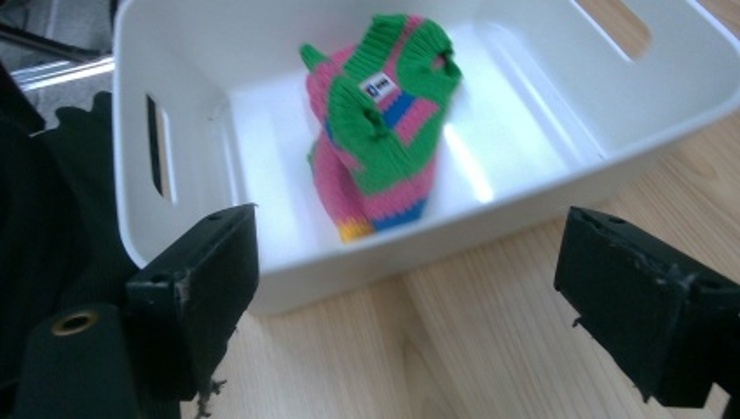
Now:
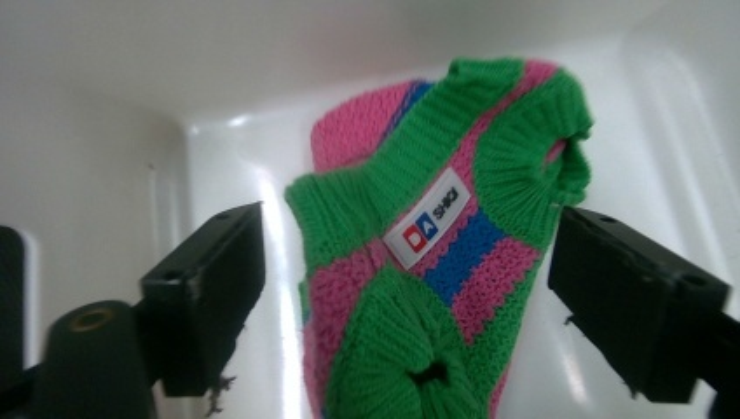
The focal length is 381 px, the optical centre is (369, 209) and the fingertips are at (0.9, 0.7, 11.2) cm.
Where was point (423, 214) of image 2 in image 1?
[370, 89]
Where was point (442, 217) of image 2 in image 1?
[381, 89]
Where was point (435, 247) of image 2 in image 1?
[379, 104]
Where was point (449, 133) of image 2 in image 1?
[378, 57]
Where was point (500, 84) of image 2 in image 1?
[397, 25]
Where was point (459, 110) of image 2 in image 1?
[381, 43]
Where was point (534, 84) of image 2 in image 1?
[415, 25]
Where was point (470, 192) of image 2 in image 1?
[395, 82]
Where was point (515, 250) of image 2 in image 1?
[425, 105]
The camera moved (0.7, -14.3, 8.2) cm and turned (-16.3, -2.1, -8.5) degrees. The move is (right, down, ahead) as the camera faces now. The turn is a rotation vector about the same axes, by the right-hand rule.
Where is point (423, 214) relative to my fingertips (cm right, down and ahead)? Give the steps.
Same point in image 1: (370, 89)
Lens distortion: small
With the camera's turn undone = (370, 89) rotated by (16.3, 2.1, 8.5) degrees = (414, -43)
Disparity in y = -43 - 214 = -257 px
Pixels from centre = -43 - 209 = -252 px
Depth = (focal length * move down - pixels from centre * move ahead) / disparity = (381 * (-14.3) - (-252) * 8.2) / (-257) = (-5448.3 - (-2066.4)) / (-257) = -3381.9 / (-257) = 13.2 cm
Right of the camera = (x - centre x) * depth / focal length = (423 - 369) * 13.2 / 381 = 1.9 cm
Down from the camera = (y - centre y) * depth / focal length = (214 - 209) * 13.2 / 381 = 0.2 cm
From the fingertips = (right, down, depth) - fingertips = (1.9, 0.2, 13.2) - (0.9, 0.7, 11.2) = (1.0, -0.5, 2.0) cm
Would the fingertips close on that exact spot? no
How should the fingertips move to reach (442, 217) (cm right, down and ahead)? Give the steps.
Same point in image 1: (381, 89)
Lens distortion: small
With the camera's turn undone = (381, 89) rotated by (16.3, 2.1, 8.5) degrees = (427, -41)
Disparity in y = -41 - 217 = -258 px
Pixels from centre = -41 - 209 = -250 px
Depth = (focal length * move down - pixels from centre * move ahead) / disparity = (381 * (-14.3) - (-250) * 8.2) / (-258) = (-5448.3 - (-2050)) / (-258) = -3398.3 / (-258) = 13.2 cm
Right of the camera = (x - centre x) * depth / focal length = (442 - 369) * 13.2 / 381 = 2.5 cm
Down from the camera = (y - centre y) * depth / focal length = (217 - 209) * 13.2 / 381 = 0.3 cm
From the fingertips = (right, down, depth) - fingertips = (2.5, 0.3, 13.2) - (0.9, 0.7, 11.2) = (1.6, -0.4, 2.0) cm
Would the fingertips close on that exact spot? no
